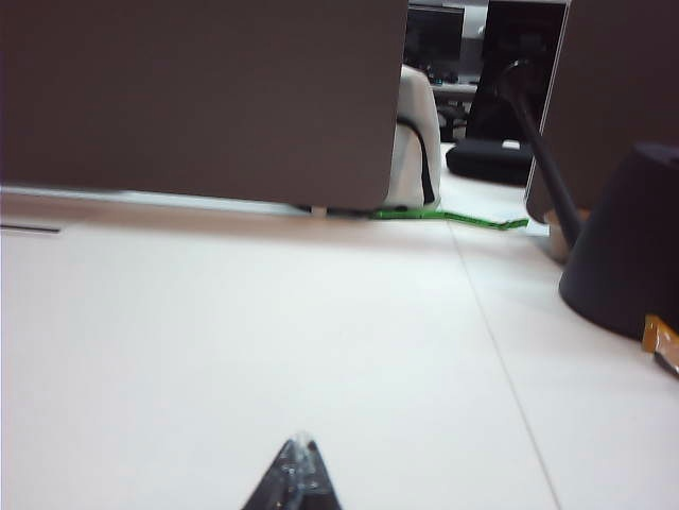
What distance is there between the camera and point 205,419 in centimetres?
33.9

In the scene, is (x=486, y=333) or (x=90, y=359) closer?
(x=90, y=359)

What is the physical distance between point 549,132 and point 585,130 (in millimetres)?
47

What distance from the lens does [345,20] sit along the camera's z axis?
61.7cm

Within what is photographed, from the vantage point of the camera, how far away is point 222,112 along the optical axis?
26.58 inches

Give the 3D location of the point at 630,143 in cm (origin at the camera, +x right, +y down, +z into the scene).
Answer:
(38.5, -14.8, 65.5)

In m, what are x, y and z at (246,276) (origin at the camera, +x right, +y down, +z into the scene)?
(-0.112, 0.026, 0.545)

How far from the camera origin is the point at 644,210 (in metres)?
0.453

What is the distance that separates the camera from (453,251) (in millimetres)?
653

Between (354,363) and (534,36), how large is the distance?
3021 millimetres

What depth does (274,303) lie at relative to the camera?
1.619 ft

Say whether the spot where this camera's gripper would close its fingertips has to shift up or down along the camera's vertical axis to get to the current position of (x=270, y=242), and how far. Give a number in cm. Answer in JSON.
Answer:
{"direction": "up", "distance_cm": 5.1}

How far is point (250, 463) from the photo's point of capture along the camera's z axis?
0.306 m

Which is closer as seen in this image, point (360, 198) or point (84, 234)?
point (84, 234)

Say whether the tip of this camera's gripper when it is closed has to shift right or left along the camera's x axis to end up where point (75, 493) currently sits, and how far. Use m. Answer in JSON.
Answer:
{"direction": "left", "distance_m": 0.147}

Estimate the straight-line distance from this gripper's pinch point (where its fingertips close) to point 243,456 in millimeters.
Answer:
241

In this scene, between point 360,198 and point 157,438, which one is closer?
point 157,438

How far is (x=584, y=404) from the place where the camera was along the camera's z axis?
1.249ft

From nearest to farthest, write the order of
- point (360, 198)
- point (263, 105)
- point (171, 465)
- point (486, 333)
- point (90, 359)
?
point (171, 465) → point (90, 359) → point (486, 333) → point (263, 105) → point (360, 198)

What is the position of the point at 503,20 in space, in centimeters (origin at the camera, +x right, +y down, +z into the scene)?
(95.5, -140.7, 293.6)

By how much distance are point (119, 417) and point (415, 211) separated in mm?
542

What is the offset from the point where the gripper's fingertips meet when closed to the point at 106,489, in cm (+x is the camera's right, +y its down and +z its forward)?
(-13.1, 10.0, 18.7)

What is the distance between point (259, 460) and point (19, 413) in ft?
0.565

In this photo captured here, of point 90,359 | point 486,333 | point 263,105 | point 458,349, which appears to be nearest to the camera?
point 90,359

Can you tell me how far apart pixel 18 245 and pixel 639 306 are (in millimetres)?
688

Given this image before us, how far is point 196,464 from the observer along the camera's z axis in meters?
0.303

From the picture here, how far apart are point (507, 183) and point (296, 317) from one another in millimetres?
705
